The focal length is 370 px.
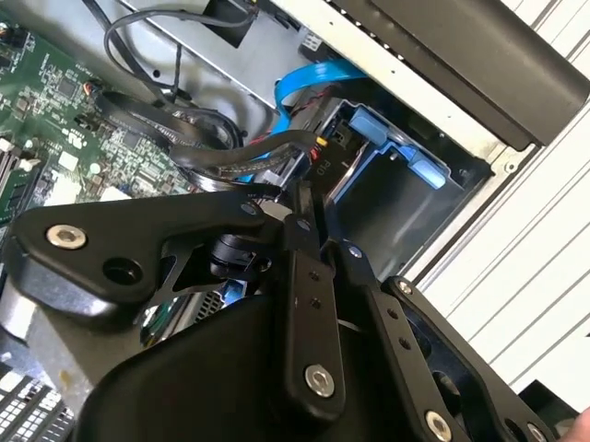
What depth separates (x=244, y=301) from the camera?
88 mm

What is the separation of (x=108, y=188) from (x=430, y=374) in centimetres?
29.4

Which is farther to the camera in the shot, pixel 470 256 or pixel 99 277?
pixel 470 256

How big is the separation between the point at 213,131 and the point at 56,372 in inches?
9.78

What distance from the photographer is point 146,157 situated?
0.969ft

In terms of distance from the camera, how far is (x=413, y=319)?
0.108 metres

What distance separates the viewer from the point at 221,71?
0.652 feet

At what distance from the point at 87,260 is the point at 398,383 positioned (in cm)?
6.4

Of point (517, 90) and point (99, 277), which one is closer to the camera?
point (99, 277)

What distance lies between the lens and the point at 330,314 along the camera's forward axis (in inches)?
3.32

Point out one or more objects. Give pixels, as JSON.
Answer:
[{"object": "black wire plug", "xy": [318, 165]}]

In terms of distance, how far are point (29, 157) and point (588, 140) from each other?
0.455 metres

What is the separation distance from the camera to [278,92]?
0.497 ft

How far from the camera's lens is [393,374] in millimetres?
74

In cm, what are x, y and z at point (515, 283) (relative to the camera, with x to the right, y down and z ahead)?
(21.5, 6.2, 35.0)

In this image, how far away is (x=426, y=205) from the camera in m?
0.186

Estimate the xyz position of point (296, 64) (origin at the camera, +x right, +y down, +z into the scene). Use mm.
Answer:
(1, -83, 195)

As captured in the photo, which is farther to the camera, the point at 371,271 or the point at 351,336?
the point at 371,271
